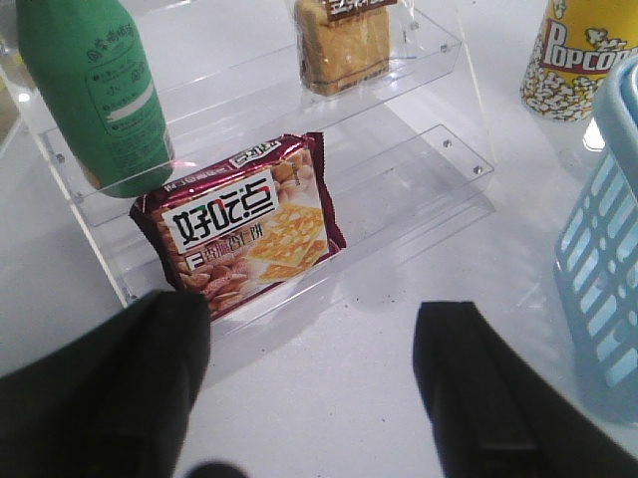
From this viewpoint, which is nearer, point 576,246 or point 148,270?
point 576,246

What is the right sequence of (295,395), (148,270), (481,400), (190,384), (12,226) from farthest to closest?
(12,226), (148,270), (295,395), (190,384), (481,400)

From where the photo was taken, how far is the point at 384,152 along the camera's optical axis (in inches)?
21.01

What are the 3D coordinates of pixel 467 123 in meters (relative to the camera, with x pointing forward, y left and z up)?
(0.563, -0.169, 0.107)

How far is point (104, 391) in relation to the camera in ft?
0.26

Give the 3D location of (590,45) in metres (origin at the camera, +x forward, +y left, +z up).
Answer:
(0.481, -0.264, 0.168)

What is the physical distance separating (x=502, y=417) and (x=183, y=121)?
0.53 metres

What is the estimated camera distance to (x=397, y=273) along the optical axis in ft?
1.44

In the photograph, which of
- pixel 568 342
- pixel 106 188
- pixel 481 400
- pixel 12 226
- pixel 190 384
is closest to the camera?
pixel 481 400

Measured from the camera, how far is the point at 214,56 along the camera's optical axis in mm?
639

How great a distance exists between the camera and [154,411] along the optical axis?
3.08 inches

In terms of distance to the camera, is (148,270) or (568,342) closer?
(568,342)

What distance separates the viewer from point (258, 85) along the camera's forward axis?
0.60 meters

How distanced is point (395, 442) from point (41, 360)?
1.048 ft

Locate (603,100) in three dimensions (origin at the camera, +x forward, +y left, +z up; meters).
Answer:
(0.311, -0.179, 0.074)

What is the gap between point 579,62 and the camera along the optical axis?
0.50m

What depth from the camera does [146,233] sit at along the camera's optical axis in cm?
33.0

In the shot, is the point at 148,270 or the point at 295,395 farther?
the point at 148,270

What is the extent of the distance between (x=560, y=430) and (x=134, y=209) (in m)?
0.30

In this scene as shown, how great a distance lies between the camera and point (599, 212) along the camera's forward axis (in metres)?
0.35

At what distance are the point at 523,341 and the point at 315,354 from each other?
17.0cm

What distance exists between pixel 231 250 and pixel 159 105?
0.11m
